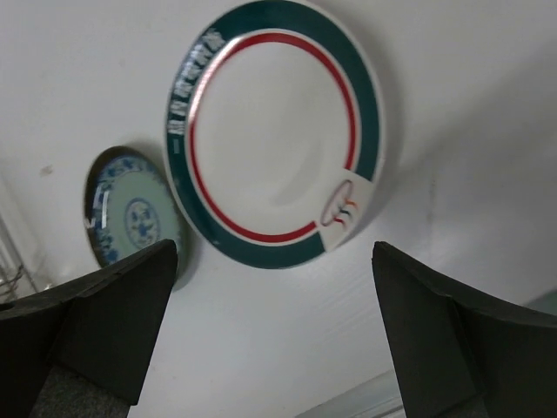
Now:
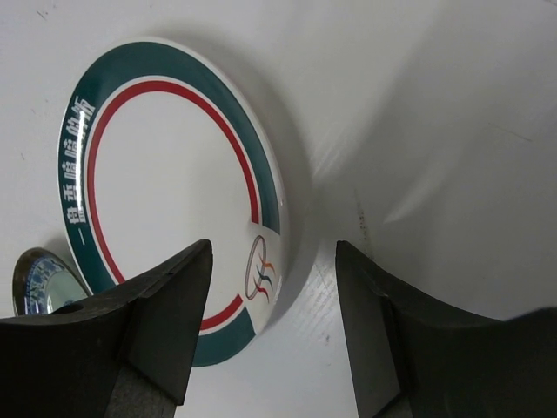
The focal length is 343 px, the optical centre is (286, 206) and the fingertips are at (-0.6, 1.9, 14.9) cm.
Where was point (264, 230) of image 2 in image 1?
[355, 177]
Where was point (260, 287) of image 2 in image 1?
[338, 218]
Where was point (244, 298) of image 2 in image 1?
[318, 224]
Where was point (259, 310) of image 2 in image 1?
[332, 235]
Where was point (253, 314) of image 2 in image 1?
[325, 238]
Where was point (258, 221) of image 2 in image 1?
[351, 169]
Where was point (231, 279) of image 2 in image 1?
[309, 207]
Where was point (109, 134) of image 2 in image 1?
[230, 66]
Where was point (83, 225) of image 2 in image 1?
[180, 137]
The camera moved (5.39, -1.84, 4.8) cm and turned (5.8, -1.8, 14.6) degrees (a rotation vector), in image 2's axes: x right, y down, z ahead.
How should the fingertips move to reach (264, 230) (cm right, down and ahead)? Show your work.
In image 1: (355, 177)
Lens distortion: small
With the camera's turn undone = (355, 177) rotated by (-5.8, 1.8, -14.6) degrees = (361, 194)
Disparity in x = 361 - 264 = 97 px
Pixels from centre = 361 - 286 = 75 px
Depth = (focal length × move right - pixels from centre × move ahead) / disparity = (343 × 5.39 - 75 × 4.8) / 97 = (1848.77 - 360) / 97 = 1488.77 / 97 = 15.3 cm
Right of the camera = (x - centre x) × depth / focal length = (264 - 286) × 15.3 / 343 = -1.0 cm
Down from the camera = (y - centre y) × depth / focal length = (230 - 206) × 15.3 / 343 = 1.1 cm
Offset = (right, down, depth) - fingertips = (-1.0, 1.1, 15.3) - (-0.6, 1.9, 14.9) = (-0.4, -0.8, 0.4) cm
Between the fingers? maybe
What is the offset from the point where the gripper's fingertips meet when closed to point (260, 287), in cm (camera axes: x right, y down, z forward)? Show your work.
In image 1: (338, 218)
Lens distortion: small
With the camera's turn undone = (338, 218) rotated by (-5.8, 1.8, -14.6) degrees = (355, 238)
Disparity in x = 355 - 260 = 95 px
Pixels from centre = 355 - 286 = 69 px
Depth = (focal length × move right - pixels from centre × move ahead) / disparity = (343 × 5.39 - 69 × 4.8) / 95 = (1848.77 - 331.2) / 95 = 1517.57 / 95 = 16.0 cm
Right of the camera = (x - centre x) × depth / focal length = (260 - 286) × 16.0 / 343 = -1.2 cm
Down from the camera = (y - centre y) × depth / focal length = (287 - 206) × 16.0 / 343 = 3.8 cm
Offset = (right, down, depth) - fingertips = (-1.2, 3.8, 16.0) - (-0.6, 1.9, 14.9) = (-0.6, 1.9, 1.1) cm
Between the fingers? no
